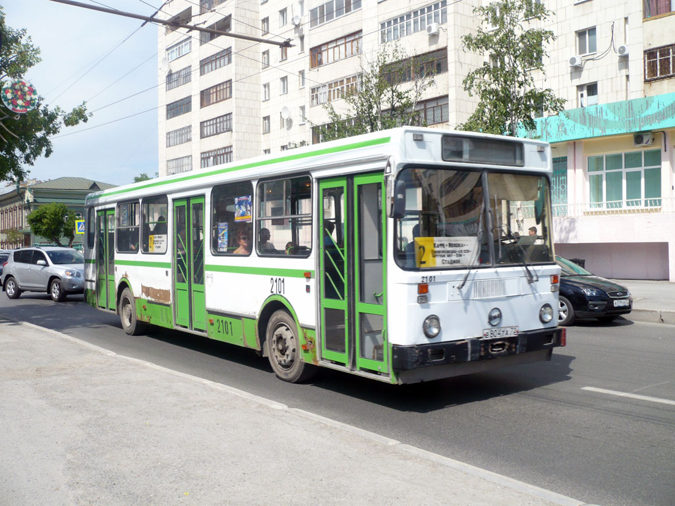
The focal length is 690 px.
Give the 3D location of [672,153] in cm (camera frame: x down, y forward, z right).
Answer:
(-379, 2636, 1281)

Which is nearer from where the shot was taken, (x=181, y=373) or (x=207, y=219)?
(x=181, y=373)

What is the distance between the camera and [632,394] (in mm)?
7629

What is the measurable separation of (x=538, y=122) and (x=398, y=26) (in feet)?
32.7

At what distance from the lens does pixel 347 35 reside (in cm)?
3906

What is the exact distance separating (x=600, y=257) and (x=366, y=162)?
24.6 metres

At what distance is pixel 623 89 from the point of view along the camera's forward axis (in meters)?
28.0

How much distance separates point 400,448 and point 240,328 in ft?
14.3

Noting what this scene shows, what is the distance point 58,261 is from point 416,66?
46.9 feet

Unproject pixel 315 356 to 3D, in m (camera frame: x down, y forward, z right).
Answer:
(1.18, 7.86, -0.25)

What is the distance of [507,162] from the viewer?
24.6ft

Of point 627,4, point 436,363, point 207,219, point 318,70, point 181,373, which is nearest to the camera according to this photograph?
point 436,363

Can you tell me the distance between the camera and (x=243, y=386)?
8469 millimetres

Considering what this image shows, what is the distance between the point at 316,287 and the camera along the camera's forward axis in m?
7.79

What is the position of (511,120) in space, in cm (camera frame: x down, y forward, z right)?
(-374, 1942, 491)

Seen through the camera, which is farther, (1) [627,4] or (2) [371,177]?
(1) [627,4]

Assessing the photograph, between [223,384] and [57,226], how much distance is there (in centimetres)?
7003

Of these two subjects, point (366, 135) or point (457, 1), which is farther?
point (457, 1)

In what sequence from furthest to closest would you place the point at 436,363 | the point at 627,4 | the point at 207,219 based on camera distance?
the point at 627,4
the point at 207,219
the point at 436,363

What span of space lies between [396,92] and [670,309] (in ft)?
40.6

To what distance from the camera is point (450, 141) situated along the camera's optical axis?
7.03m

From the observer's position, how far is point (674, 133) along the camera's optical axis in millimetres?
26047

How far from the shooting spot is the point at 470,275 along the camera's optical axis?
7.03 m
